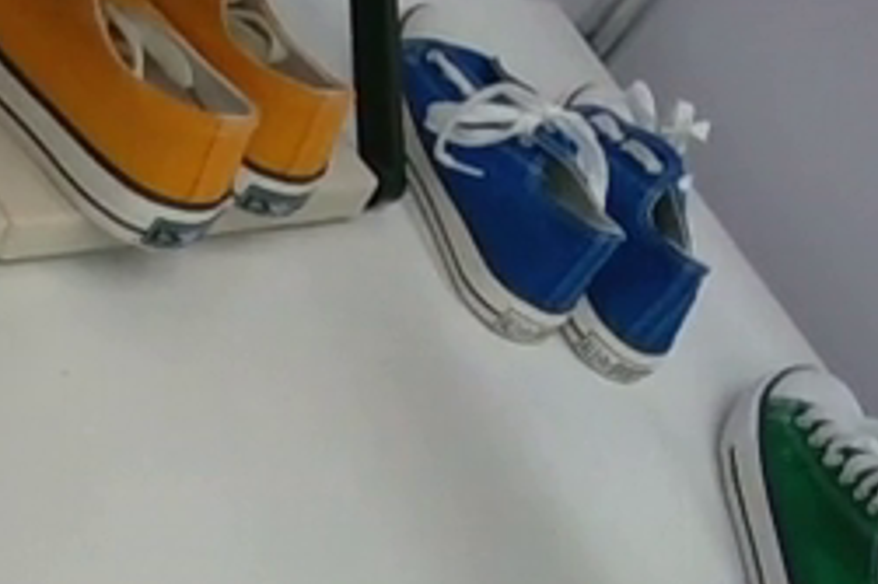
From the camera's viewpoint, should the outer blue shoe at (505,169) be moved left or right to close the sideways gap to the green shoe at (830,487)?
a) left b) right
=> b) right
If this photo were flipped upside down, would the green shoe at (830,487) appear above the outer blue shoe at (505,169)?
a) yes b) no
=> a) yes
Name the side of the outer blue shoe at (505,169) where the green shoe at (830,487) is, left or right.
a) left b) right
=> b) right
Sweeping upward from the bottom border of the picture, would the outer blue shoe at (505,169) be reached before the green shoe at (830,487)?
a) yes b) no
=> b) no
